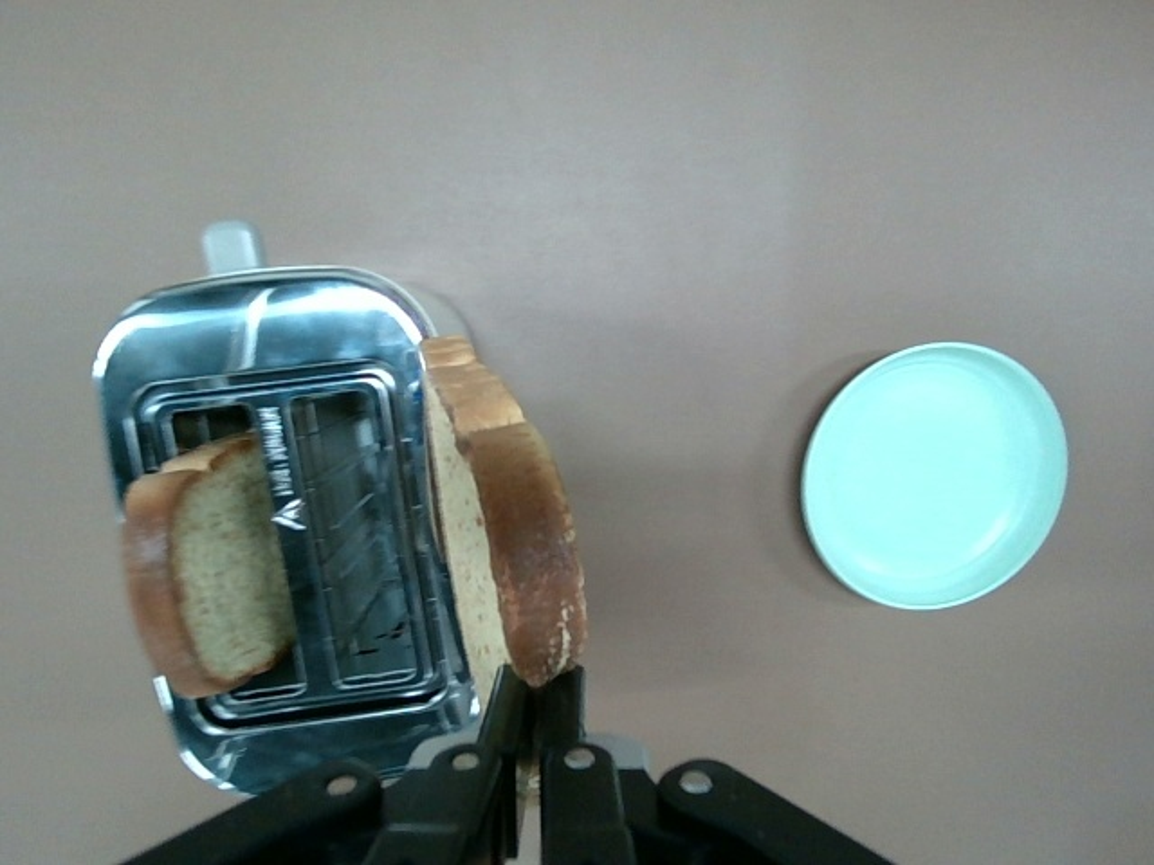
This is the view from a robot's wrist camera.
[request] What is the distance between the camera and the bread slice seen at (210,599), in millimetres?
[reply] about 290 mm
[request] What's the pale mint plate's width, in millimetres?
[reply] about 200 mm
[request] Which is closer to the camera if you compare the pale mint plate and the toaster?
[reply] the toaster
